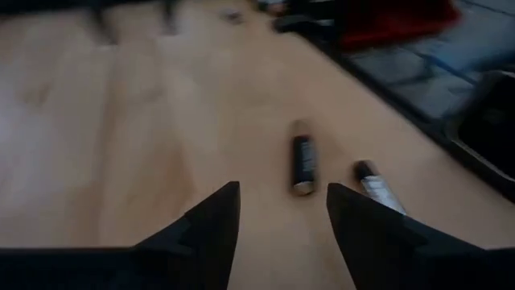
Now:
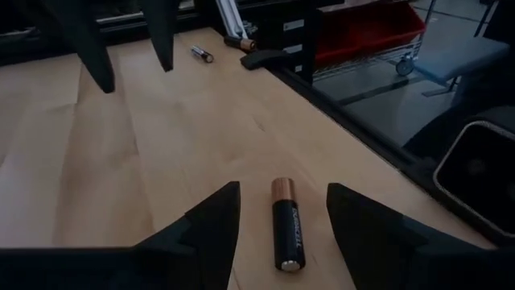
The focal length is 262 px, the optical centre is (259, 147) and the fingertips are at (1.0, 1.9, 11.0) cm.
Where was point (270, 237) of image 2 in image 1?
[285, 167]
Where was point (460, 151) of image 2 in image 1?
[485, 102]
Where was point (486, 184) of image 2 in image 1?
[506, 135]
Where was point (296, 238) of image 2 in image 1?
[310, 165]
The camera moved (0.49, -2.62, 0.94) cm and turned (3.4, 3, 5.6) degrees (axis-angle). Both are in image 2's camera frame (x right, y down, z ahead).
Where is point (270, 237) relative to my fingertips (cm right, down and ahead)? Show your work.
Match in image 1: (285, 167)
Lens distortion: small
Corrected for the turn = (285, 167) rotated by (-3.4, -3, -5.6) degrees = (274, 181)
Parallax in y = 181 − 237 = -56 px
Pixels from centre = 181 − 147 = 34 px
Depth = (focal length × move down − pixels from centre × move ahead) / parallax = (262 × (-2.62) − 34 × 0.94) / (-56) = (-686.44 − 31.96) / (-56) = -718.4 / (-56) = 12.8 cm
Right of the camera = (x − centre x) × depth / focal length = (270 − 259) × 12.8 / 262 = 0.5 cm
Down from the camera = (y − centre y) × depth / focal length = (237 − 147) × 12.8 / 262 = 4.4 cm
Offset = (right, down, depth) − fingertips = (0.5, 4.4, 12.8) − (1.0, 1.9, 11.0) = (-0.5, 2.5, 1.8) cm
Is that point where the fingertips would close? no
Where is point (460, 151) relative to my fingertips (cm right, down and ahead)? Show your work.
Match in image 1: (485, 102)
Lens distortion: small
Corrected for the turn = (485, 102) rotated by (-3.4, -3, -5.6) degrees = (456, 99)
Parallax in y = 99 − 151 = -52 px
Pixels from centre = 99 − 147 = -48 px
Depth = (focal length × move down − pixels from centre × move ahead) / parallax = (262 × (-2.62) − (-48) × 0.94) / (-52) = (-686.44 − (-45.12)) / (-52) = -641.32 / (-52) = 12.3 cm
Right of the camera ≈ 9.6 cm
Down from the camera ≈ 0.2 cm
Offset = (right, down, depth) − fingertips = (9.6, 0.2, 12.3) − (1.0, 1.9, 11.0) = (8.6, -1.7, 1.3) cm
Is that point where the fingertips would close? no
